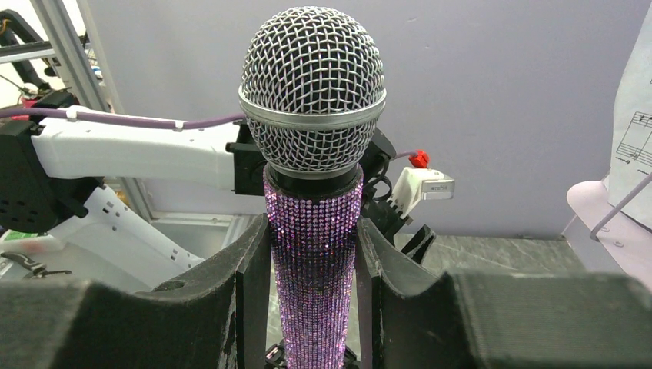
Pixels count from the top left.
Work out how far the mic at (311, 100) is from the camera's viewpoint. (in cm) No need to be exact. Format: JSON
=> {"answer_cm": 10}
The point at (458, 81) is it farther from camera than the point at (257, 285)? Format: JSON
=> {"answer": true}
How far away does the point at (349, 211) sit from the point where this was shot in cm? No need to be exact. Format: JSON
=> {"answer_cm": 13}
